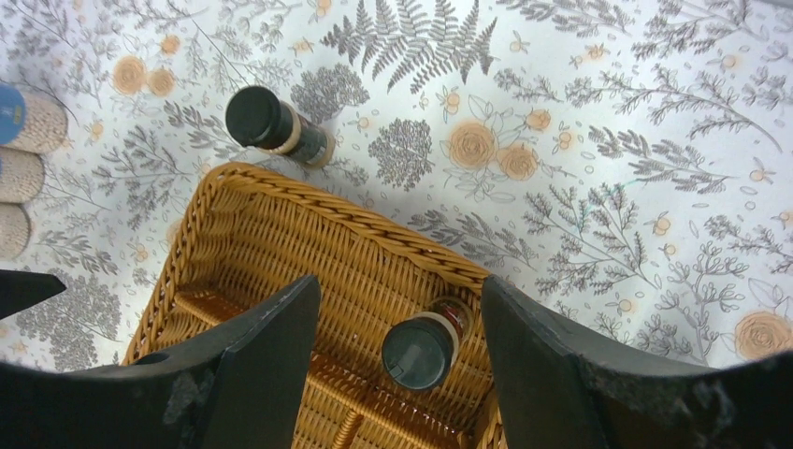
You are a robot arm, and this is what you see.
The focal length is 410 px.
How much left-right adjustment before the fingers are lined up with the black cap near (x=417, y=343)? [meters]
Approximately 0.010 meters right.
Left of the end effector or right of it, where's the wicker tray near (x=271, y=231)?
It's left for the wicker tray near (x=271, y=231).
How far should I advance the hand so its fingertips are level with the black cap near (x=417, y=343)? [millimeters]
About 15 millimeters.
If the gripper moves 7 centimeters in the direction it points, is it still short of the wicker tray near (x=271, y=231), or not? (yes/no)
yes
